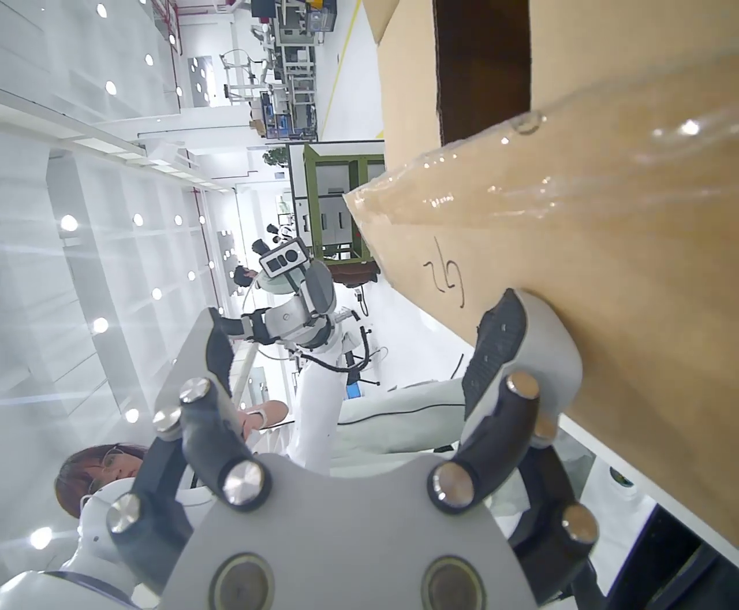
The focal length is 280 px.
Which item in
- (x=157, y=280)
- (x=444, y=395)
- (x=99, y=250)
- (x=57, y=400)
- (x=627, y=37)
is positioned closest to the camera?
(x=627, y=37)

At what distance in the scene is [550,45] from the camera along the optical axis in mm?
88

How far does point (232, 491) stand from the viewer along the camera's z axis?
0.178ft

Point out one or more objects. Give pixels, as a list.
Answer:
- cardboard (634,230)

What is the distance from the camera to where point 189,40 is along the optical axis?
547.5 cm

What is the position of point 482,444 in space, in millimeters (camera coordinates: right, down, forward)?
(29, 35, 63)

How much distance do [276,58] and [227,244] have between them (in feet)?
13.69

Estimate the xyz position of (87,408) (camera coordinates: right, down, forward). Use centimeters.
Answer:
(-401.1, 170.2, 386.2)

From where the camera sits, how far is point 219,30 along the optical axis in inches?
212.34

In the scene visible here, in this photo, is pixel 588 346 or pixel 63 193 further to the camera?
pixel 63 193

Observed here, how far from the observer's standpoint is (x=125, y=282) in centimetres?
470.1

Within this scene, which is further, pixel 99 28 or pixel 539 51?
pixel 99 28

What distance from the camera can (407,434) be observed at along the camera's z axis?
76.6cm

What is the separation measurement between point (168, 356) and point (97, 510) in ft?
19.86

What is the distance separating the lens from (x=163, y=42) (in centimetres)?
553.2

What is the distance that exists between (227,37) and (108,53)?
233.1 centimetres

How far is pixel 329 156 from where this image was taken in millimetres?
1669

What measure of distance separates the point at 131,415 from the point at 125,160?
466.9 cm
